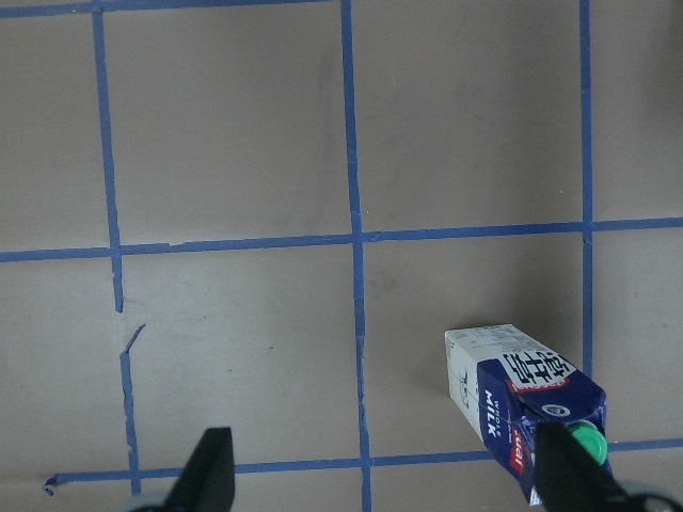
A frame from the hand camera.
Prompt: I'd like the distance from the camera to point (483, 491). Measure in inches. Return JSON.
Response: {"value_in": 21}

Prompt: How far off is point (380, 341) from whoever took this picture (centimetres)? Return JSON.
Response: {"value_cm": 52}

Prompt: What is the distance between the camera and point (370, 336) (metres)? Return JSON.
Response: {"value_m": 0.51}

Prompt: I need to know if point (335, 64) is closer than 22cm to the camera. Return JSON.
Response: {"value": false}

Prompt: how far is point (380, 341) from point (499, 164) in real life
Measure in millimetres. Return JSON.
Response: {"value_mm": 217}

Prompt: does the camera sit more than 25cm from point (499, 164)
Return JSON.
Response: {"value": true}

